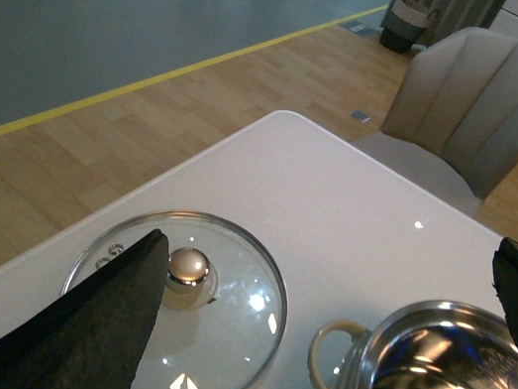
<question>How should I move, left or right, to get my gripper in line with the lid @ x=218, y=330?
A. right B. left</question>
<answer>B. left</answer>
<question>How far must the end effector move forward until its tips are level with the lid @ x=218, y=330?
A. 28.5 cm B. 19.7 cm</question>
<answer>B. 19.7 cm</answer>
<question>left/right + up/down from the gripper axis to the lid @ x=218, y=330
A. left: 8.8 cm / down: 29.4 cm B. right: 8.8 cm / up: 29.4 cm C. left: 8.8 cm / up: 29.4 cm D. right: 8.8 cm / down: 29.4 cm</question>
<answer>A. left: 8.8 cm / down: 29.4 cm</answer>
